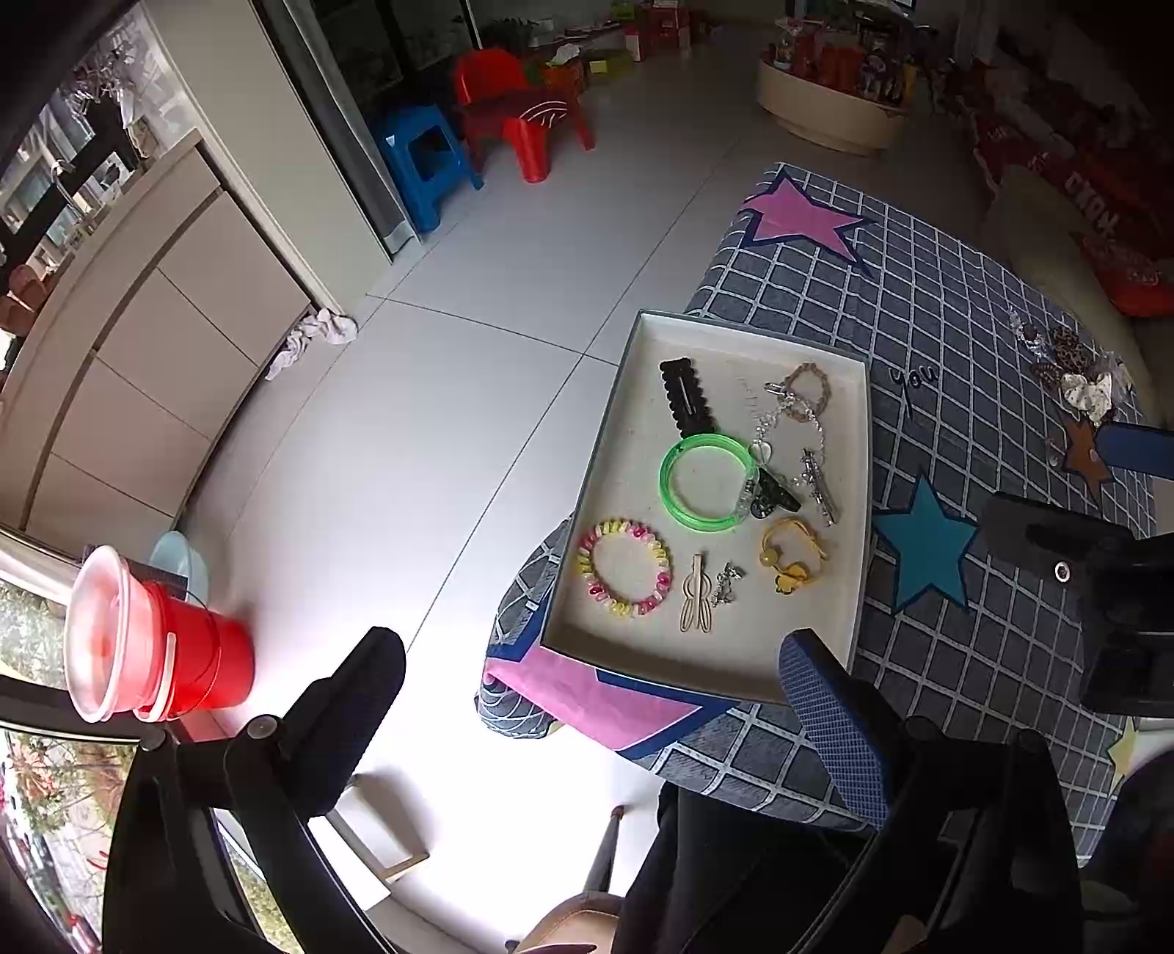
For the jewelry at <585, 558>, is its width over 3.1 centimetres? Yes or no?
yes

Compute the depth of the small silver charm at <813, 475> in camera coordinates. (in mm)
331 millimetres

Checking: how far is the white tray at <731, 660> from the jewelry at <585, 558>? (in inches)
5.1 inches

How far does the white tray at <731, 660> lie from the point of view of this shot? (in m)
0.297 metres

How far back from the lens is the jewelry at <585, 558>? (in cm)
33.0 centimetres

